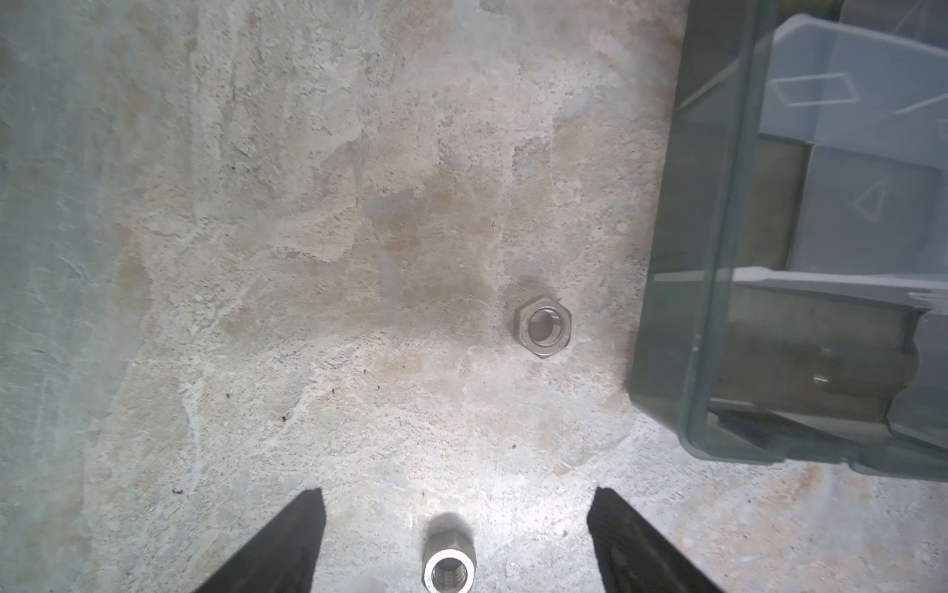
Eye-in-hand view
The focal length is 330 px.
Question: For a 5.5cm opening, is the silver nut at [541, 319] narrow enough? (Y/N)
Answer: Y.

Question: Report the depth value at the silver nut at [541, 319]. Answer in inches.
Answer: Depth: 6.2in.

